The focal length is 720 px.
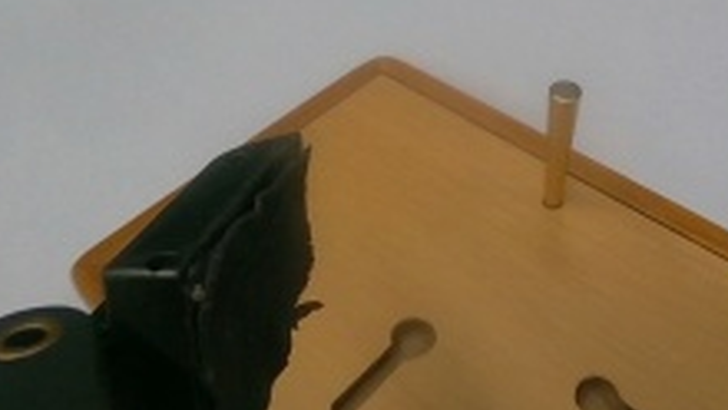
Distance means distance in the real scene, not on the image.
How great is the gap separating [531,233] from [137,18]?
8.20 inches

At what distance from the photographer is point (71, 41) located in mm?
309

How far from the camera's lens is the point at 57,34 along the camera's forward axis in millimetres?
313

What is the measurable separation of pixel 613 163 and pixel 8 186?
200mm

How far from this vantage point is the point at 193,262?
0.071 meters

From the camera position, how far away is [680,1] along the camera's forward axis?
28.7 centimetres

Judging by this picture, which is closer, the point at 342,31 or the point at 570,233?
the point at 570,233

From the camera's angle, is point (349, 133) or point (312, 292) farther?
point (349, 133)

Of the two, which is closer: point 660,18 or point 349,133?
point 349,133

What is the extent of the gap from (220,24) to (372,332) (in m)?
0.180

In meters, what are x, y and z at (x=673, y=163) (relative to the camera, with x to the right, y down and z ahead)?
(0.103, -0.014, 0.228)

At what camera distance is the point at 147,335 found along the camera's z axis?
7.2cm

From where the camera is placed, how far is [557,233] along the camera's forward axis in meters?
0.188

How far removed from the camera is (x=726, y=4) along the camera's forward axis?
0.283m

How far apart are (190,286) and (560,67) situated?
0.226 meters

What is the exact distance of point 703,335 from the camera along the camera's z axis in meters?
0.162

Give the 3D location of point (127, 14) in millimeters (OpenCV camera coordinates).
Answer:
(-99, -82, 319)
